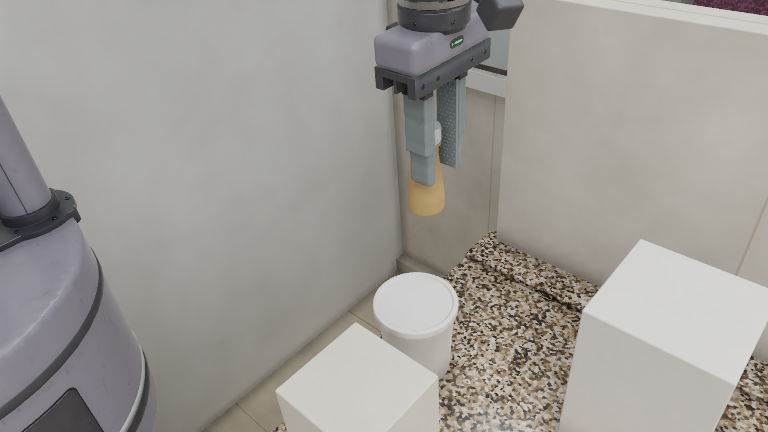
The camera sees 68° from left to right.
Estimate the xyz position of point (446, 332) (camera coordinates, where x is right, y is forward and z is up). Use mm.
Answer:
(72, 657, -135)

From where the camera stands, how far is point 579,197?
0.75 m

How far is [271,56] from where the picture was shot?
1394 mm

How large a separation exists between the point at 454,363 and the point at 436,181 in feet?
0.88

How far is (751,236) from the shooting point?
0.62m

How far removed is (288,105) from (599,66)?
3.248 ft

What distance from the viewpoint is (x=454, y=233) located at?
1927 mm

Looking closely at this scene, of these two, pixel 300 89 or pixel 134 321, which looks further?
pixel 300 89

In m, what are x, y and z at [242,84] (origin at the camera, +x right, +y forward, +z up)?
(-0.339, 1.361, 0.315)

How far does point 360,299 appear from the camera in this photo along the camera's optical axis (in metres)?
2.09

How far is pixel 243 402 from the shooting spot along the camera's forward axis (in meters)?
1.78

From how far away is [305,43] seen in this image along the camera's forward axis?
145.9 centimetres

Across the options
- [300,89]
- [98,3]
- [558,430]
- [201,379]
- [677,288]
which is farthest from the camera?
[201,379]

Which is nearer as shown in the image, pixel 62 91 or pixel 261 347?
pixel 62 91

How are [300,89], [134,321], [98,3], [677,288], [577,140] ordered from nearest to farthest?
[677,288], [577,140], [98,3], [134,321], [300,89]

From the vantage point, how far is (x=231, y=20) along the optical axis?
1.28m

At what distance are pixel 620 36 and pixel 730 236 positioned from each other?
256 mm

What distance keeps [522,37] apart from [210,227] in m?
1.00

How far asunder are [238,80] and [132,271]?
51.1 cm

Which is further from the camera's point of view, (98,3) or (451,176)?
(451,176)

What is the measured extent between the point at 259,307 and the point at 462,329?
3.440 feet

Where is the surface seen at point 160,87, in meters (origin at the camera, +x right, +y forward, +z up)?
(-0.475, 1.209, 0.273)

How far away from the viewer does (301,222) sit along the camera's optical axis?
5.571 feet
